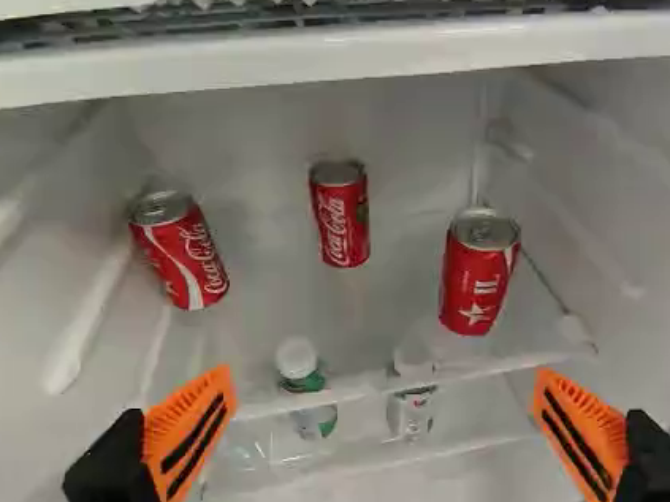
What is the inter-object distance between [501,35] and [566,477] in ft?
1.463

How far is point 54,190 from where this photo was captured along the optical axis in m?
0.281

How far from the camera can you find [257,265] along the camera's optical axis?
54.1 cm

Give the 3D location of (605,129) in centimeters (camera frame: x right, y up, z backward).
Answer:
(20.3, 9.2, -27.0)

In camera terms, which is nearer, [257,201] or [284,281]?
[257,201]

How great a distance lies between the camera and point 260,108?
42.8cm

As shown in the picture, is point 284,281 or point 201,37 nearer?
point 201,37

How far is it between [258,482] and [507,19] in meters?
0.483

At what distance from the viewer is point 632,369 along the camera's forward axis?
10.34 inches

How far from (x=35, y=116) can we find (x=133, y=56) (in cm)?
17.4

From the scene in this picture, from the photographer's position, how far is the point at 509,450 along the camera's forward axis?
1.649 feet

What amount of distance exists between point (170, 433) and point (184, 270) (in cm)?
24.5

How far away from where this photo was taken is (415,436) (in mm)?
418

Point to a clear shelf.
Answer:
(393, 314)

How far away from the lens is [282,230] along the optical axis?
517 mm

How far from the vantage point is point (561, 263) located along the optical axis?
0.342m

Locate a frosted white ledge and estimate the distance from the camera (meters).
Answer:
(292, 57), 0.158 meters

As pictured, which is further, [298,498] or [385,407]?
[298,498]

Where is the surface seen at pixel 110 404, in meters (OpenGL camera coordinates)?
(-0.165, -0.115, -0.291)
